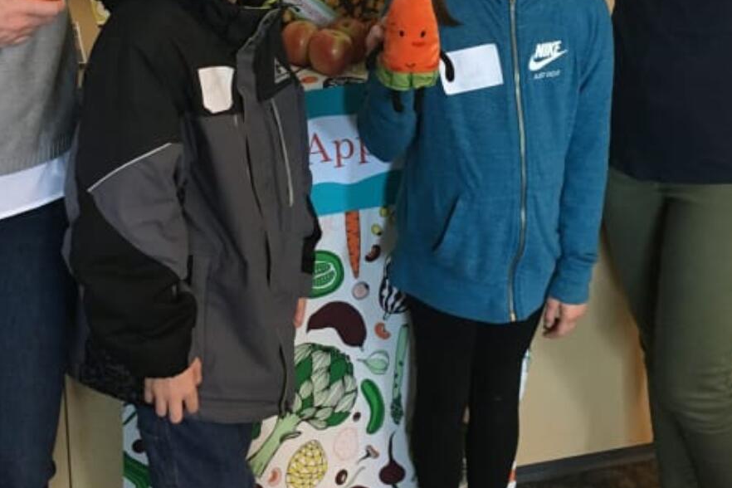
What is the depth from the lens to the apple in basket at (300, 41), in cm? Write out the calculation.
Edges: (300, 20), (300, 68)
Real size parallel to the image plane ≈ 7.4 cm
Apparent size = 68 − 20 = 48 px
Focal length ≈ 1060 px
Distance = focal length × real size / apparent size = 1060 × 7.4 / 48 = 163.4 cm
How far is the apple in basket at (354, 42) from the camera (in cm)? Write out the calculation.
Edges: (350, 18), (350, 66)
Real size parallel to the image plane ≈ 7.4 cm
Apparent size = 66 − 18 = 48 px
Distance = focal length × real size / apparent size = 1060 × 7.4 / 48 = 163.4 cm
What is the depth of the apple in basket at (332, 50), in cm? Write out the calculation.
Edges: (329, 28), (329, 77)
Real size parallel to the image plane ≈ 7.4 cm
Apparent size = 77 − 28 = 49 px
Distance = focal length × real size / apparent size = 1060 × 7.4 / 49 = 160.1 cm
